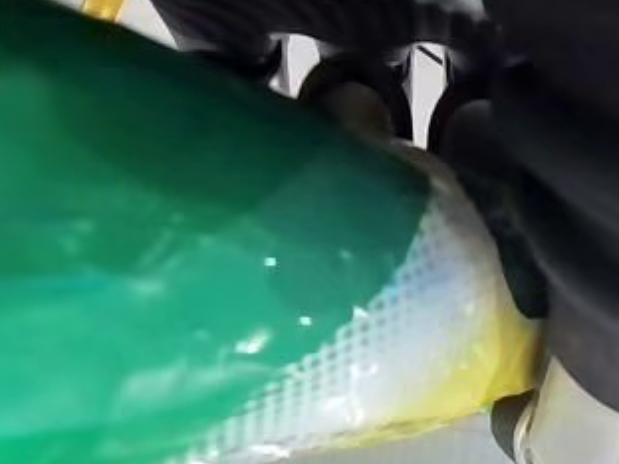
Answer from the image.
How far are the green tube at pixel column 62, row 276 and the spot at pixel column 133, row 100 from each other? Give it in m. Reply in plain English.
It comes to 0.017 m.
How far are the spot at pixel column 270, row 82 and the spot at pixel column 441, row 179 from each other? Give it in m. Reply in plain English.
It comes to 0.043 m.
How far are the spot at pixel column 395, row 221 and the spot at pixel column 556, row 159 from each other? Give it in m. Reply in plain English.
It comes to 0.022 m.
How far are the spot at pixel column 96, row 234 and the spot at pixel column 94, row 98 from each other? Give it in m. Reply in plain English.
It comes to 0.012 m.
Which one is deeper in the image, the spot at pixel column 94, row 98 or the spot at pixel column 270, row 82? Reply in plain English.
The spot at pixel column 270, row 82 lies farther out.
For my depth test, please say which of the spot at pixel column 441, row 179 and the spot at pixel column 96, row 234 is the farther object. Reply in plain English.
The spot at pixel column 441, row 179, I'd say.
